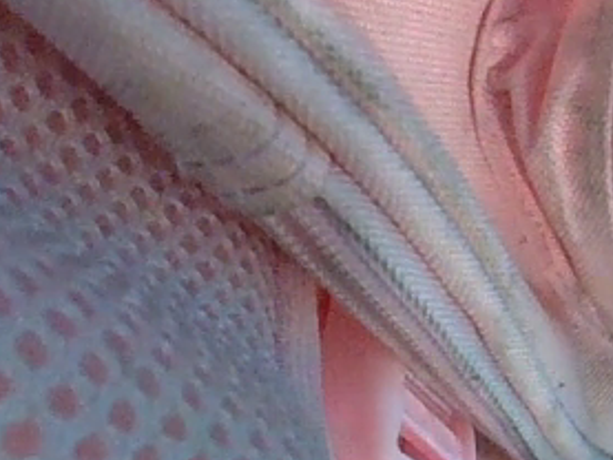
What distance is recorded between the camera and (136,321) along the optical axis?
0.060 meters

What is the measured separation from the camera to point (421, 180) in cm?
8.4

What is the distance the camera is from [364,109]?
0.257 feet

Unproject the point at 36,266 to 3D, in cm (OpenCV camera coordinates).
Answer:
(-1.8, 0.2, 5.6)

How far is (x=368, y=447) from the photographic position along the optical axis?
0.335 feet

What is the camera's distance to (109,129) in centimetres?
7.3

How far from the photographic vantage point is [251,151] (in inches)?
3.01

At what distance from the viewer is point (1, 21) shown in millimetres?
67

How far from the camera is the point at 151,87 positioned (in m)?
0.071

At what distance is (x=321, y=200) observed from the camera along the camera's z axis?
8.1cm
